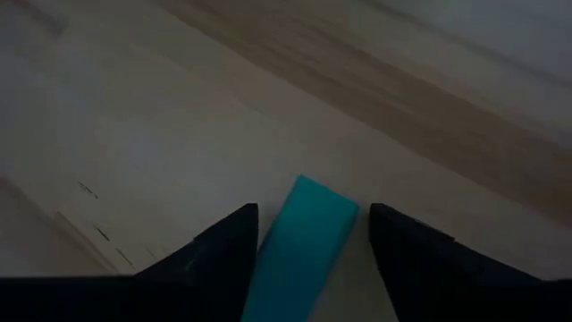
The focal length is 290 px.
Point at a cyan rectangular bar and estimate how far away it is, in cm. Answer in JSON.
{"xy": [299, 237], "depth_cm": 10.2}
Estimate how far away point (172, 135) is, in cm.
12.9
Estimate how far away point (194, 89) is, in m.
0.131
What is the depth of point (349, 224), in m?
0.105
